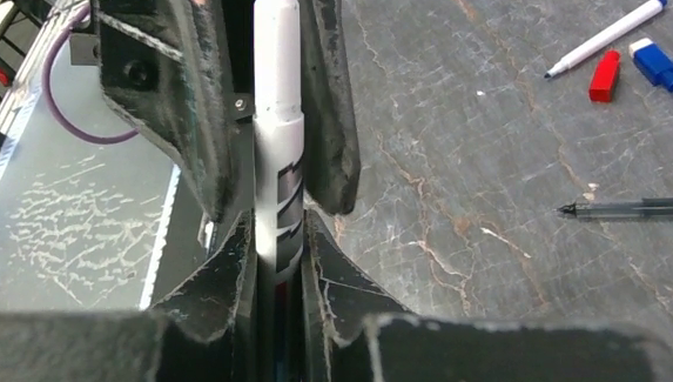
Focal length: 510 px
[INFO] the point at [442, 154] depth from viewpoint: 36 centimeters
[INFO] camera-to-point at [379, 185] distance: 38 centimeters
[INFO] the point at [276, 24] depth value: 9 centimeters
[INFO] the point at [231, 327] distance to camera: 7 centimeters
